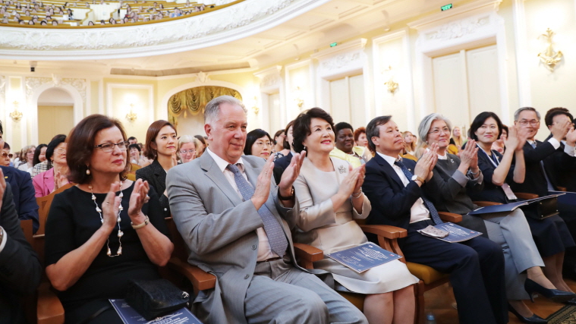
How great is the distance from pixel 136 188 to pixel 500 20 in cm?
663

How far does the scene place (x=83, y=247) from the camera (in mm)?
1511

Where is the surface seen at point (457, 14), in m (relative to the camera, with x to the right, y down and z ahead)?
(2.89, -2.53, 6.81)

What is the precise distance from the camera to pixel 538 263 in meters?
2.63

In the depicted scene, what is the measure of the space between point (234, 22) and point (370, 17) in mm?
3164

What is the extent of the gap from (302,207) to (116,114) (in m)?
11.3

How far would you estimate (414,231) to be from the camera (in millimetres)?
2471

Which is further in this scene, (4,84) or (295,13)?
(4,84)

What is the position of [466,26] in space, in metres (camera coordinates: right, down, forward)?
(3.03, -2.31, 6.79)

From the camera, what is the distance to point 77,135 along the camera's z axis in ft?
5.71

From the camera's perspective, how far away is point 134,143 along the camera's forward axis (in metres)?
7.08

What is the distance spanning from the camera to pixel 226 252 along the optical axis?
5.91 ft

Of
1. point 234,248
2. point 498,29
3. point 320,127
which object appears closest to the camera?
point 234,248

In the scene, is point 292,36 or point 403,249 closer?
point 403,249

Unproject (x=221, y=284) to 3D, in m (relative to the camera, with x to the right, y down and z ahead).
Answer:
(-0.29, 0.54, 1.76)

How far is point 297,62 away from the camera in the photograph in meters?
10.0

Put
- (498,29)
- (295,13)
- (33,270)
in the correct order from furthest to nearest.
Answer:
(295,13) → (498,29) → (33,270)

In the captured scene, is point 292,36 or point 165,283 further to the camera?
point 292,36

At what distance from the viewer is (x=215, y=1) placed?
1231cm

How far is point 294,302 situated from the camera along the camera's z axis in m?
1.60

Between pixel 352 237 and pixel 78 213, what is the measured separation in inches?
55.2

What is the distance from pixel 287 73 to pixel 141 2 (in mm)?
5548

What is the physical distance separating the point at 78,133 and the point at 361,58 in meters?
7.53
